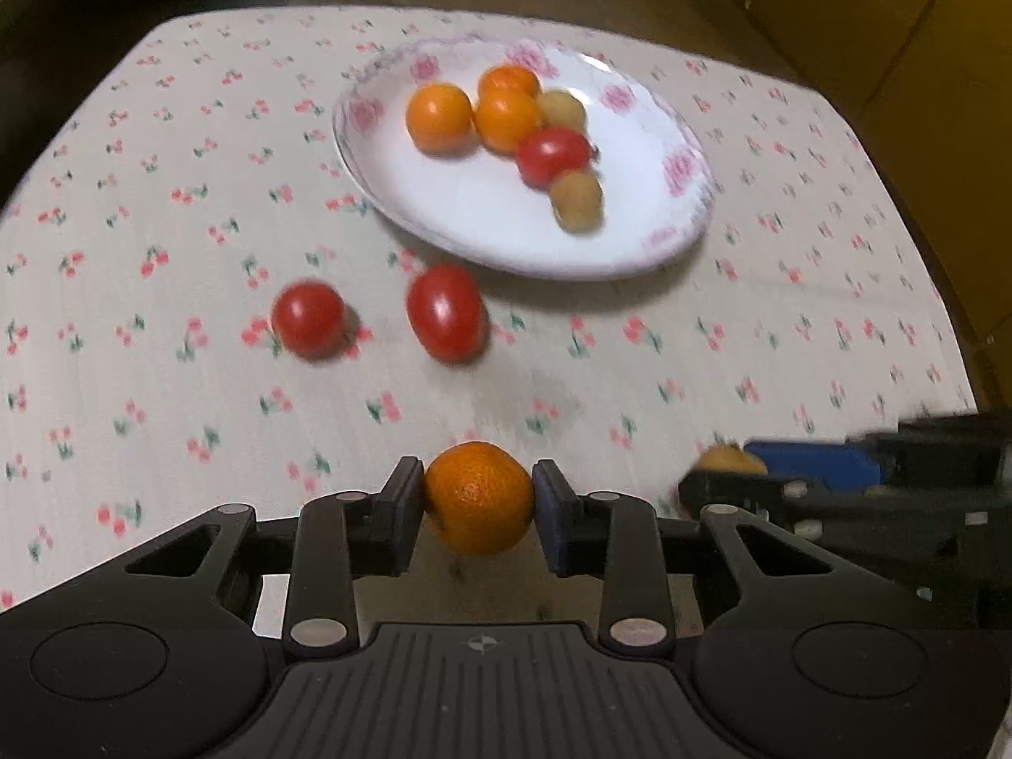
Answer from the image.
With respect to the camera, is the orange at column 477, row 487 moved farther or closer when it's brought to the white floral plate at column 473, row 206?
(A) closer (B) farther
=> B
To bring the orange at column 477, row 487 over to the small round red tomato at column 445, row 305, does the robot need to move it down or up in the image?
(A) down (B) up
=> B
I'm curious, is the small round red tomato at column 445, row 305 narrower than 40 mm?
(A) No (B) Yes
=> B
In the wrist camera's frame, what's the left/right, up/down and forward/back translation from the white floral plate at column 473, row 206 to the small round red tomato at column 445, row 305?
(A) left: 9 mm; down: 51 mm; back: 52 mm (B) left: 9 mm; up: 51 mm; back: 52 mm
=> A
